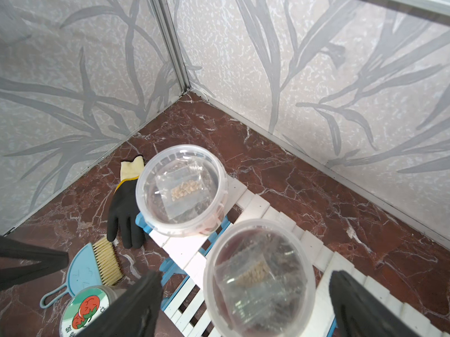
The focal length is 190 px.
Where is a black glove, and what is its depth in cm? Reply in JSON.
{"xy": [123, 208], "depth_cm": 46.6}
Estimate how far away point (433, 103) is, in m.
0.317
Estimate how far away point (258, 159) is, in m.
0.561
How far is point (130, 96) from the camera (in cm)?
61.3
